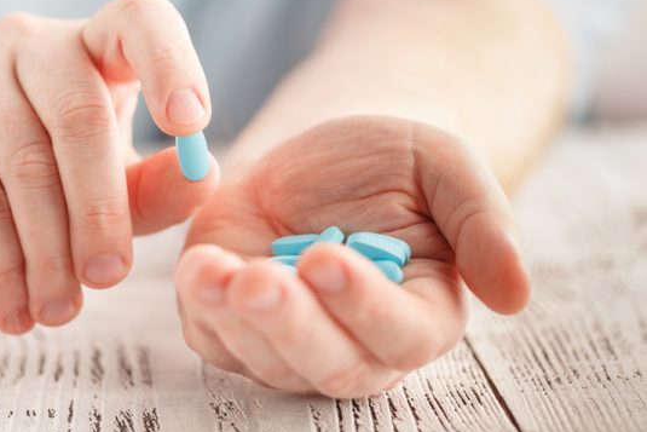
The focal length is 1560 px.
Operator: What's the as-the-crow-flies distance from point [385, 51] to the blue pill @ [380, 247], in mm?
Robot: 225mm
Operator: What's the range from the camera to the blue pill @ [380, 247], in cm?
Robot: 43.8cm
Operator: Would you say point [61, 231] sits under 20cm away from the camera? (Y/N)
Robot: N
